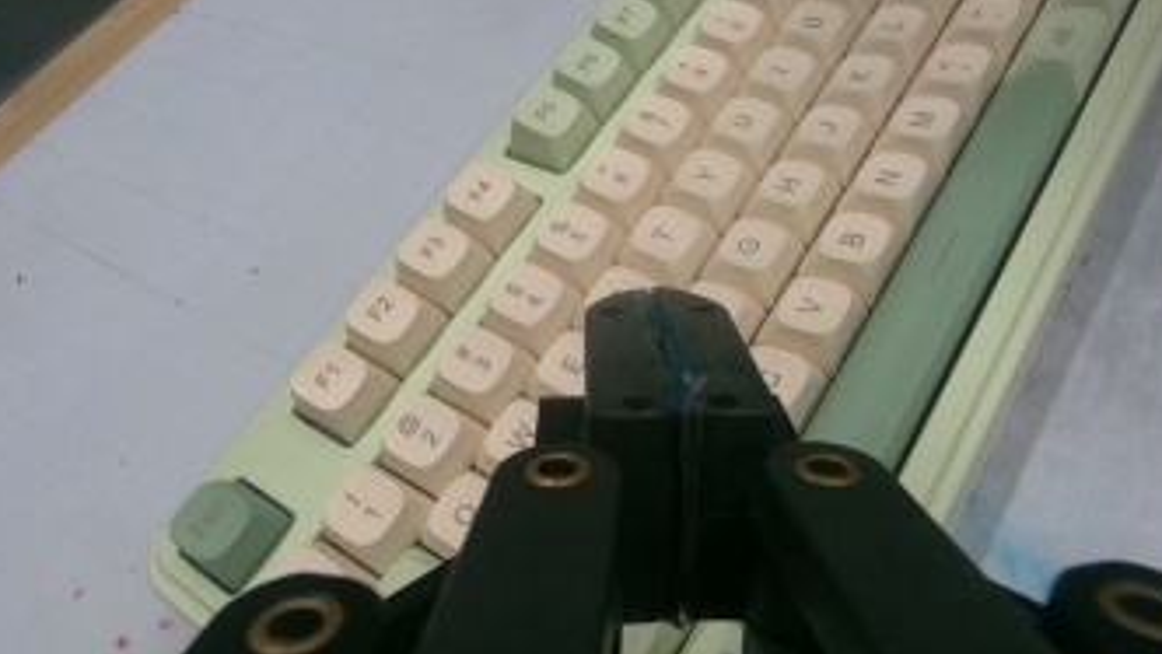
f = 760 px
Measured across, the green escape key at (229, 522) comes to 1.9 centimetres.
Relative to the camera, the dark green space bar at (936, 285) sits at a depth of 15.1 centimetres.
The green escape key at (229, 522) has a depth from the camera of 15.3 centimetres.
